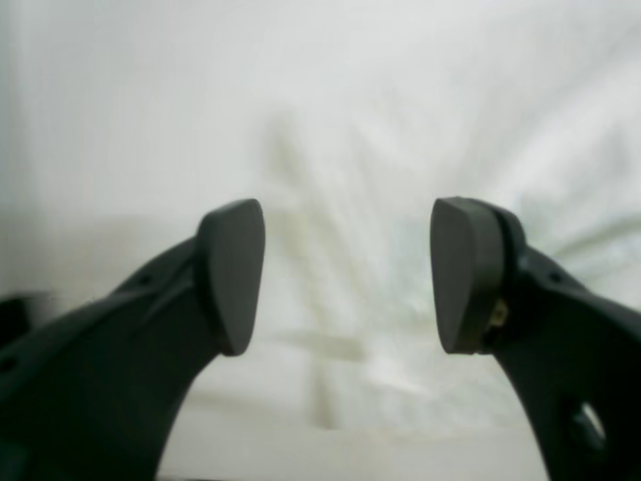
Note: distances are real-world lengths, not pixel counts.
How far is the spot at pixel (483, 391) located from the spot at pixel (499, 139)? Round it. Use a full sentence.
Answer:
The Euclidean distance from the spot at pixel (483, 391) to the spot at pixel (499, 139) measures 14 cm.
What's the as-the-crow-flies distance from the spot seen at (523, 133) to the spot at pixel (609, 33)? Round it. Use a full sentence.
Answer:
Between the spot seen at (523, 133) and the spot at pixel (609, 33), the distance is 6 cm.
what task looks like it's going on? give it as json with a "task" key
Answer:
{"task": "probably handling or folding cloth"}
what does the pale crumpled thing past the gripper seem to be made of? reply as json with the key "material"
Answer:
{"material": "fabric"}
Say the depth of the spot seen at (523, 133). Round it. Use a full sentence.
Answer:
The distance from the camera to the spot seen at (523, 133) is 18 cm.
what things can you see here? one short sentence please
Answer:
there are two dark gripper fingers and some blurry, pale, wrinkled material that looks like cloth.
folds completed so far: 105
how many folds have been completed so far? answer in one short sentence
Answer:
105 folds have been completed so far.
